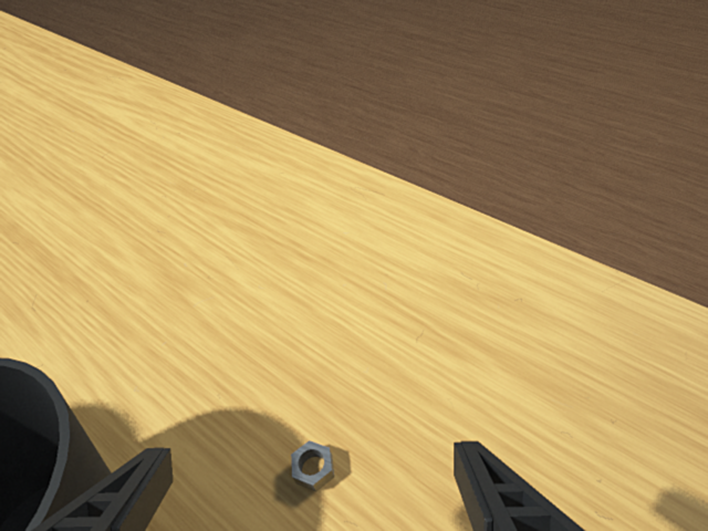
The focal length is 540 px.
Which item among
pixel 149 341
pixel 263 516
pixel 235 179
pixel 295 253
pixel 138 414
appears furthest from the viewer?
pixel 235 179

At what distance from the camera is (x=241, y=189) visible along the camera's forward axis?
0.350 meters

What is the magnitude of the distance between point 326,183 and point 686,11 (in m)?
1.982

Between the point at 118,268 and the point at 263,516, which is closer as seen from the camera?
the point at 263,516

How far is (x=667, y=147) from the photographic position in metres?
1.372

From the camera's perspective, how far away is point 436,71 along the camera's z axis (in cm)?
172.7

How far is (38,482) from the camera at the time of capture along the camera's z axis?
0.749 feet

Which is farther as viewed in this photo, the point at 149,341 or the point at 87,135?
the point at 87,135

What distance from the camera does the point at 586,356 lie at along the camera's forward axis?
0.806ft

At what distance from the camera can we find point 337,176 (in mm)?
347

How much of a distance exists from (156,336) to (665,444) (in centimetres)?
23.8

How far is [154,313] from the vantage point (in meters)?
0.291

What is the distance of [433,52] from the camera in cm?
180.4

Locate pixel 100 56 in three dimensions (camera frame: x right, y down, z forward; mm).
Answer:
(-232, -190, 495)

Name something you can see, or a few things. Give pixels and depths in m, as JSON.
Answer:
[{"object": "nut", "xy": [308, 454], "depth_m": 0.226}]

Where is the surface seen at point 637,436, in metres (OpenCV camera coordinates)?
(0.115, 0.069, 0.220)

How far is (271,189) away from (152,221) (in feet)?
0.253

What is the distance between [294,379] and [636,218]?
119.6cm
